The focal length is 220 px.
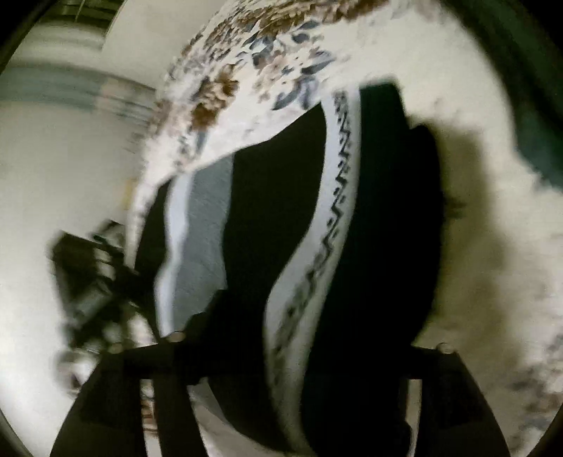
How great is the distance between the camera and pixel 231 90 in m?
0.24

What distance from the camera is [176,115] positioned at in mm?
370

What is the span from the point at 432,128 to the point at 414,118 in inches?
0.50

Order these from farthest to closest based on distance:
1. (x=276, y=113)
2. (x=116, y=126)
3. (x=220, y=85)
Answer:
(x=116, y=126)
(x=220, y=85)
(x=276, y=113)

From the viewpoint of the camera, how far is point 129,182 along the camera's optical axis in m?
1.34

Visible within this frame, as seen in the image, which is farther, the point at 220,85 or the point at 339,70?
the point at 220,85

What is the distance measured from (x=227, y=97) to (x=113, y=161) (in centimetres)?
159.4

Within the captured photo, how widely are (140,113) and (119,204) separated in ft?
2.26

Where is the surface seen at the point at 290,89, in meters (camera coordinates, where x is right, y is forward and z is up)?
(0.010, 0.179, 0.151)

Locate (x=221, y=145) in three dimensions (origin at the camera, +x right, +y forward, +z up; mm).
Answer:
(-75, 246, 121)

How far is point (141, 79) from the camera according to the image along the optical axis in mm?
904

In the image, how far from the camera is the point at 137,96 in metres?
0.96

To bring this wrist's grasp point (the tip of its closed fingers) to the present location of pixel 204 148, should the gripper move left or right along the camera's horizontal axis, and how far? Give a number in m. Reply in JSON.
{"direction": "left", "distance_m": 0.110}

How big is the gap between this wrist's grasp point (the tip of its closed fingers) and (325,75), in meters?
0.20

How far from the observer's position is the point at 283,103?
0.597ft

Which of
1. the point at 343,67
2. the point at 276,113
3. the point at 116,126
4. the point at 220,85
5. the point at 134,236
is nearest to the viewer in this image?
the point at 343,67

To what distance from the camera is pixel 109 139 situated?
114.5cm

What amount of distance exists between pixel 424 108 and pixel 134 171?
183.5 centimetres

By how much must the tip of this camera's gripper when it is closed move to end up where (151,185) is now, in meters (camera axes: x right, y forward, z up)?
(-0.298, 0.293, 0.164)

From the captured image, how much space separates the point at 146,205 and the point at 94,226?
3.996ft

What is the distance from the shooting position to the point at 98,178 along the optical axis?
44.31 inches

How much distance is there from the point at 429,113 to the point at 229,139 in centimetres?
21.5

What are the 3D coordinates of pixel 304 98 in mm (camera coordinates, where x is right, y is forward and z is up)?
(21, 166, 130)

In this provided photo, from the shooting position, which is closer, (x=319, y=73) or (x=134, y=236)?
(x=319, y=73)

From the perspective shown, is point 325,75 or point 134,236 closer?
point 325,75

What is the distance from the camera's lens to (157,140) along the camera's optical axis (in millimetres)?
434
